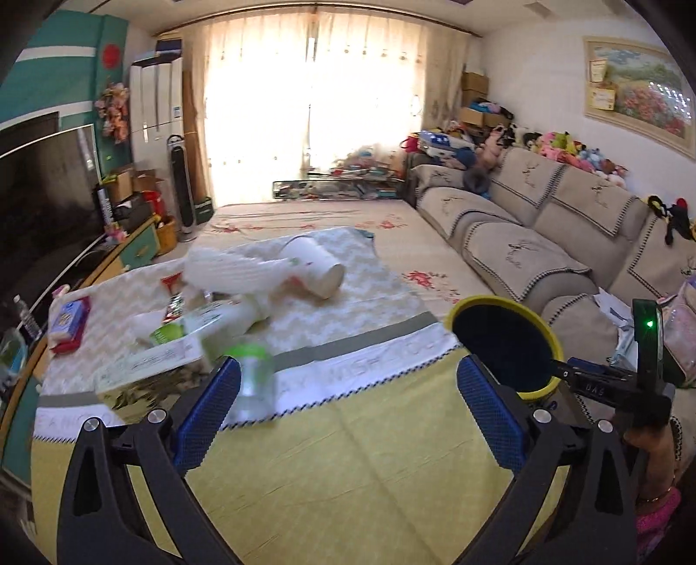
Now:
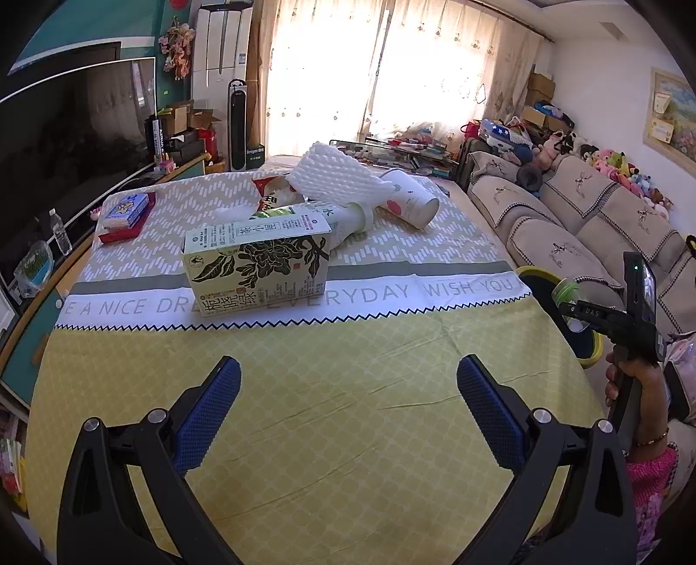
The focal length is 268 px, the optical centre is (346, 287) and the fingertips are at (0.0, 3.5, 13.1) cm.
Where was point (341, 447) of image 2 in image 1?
[247, 538]
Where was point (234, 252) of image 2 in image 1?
[131, 387]
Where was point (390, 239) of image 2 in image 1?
[294, 320]
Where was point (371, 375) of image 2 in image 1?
[267, 477]
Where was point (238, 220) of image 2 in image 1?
[143, 337]
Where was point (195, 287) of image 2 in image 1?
[117, 412]
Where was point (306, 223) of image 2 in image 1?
[180, 352]
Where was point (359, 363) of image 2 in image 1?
[257, 467]
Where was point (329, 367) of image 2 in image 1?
[231, 472]
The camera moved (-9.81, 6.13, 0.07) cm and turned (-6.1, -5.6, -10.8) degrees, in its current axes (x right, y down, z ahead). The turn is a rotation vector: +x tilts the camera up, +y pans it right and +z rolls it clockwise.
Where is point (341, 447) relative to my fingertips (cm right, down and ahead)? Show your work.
Match in image 1: (247, 538)
Lens distortion: too large to triangulate
Depth by eye: about 16.1 cm
Right of the camera: about -0.3 cm
Down from the camera: about 11.0 cm
From the fingertips = (right, down, depth) - fingertips = (-0.3, 11.0, 16.1) - (0.0, 3.5, 13.1) = (-0.3, 7.5, 3.0) cm
Would the fingertips close on that exact spot? no
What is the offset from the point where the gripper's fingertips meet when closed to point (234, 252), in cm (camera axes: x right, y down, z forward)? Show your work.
Match in image 1: (131, 387)
Lens distortion: too large to triangulate
Depth by eye: about 19.5 cm
Right of the camera: about -8.7 cm
Down from the camera: about -2.8 cm
From the fingertips = (right, down, depth) - fingertips = (-8.7, -2.8, 19.5) - (0.0, 3.5, 13.1) = (-8.7, -6.3, 6.4) cm
Would the fingertips close on that exact spot? no
